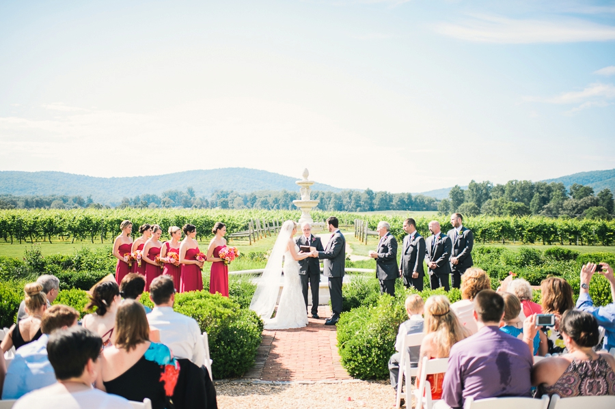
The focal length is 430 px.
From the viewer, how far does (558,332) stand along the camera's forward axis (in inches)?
167

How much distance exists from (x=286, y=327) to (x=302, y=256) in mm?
1444

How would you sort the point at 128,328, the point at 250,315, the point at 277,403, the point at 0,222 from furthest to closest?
the point at 0,222 → the point at 250,315 → the point at 277,403 → the point at 128,328

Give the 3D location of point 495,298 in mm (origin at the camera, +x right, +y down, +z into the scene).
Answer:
(1405, 698, 3223)

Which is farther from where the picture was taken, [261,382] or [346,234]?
[346,234]

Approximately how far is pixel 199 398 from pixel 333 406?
213 centimetres

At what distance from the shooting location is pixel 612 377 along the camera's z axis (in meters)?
3.12

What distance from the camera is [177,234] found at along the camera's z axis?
8844 millimetres

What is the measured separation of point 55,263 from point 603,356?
1522cm

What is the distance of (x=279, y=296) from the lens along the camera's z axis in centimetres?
1061

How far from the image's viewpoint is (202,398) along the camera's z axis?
338 cm

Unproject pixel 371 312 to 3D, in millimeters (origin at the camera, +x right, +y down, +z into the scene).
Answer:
(1005, 1699, 6797)

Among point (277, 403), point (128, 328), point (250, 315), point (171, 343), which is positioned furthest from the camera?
point (250, 315)

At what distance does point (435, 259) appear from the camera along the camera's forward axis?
9164mm

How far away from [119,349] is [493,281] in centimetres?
1036

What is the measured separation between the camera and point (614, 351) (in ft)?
12.7

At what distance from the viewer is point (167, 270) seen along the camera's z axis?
8.82 metres

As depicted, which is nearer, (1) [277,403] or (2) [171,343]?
(2) [171,343]

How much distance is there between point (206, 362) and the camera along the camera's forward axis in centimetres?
428

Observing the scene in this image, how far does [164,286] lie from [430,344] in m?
2.40

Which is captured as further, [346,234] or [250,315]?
[346,234]

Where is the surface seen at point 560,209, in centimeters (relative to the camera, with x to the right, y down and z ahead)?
(4176, 79, 7125)

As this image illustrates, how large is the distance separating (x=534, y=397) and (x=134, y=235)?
32.9 m
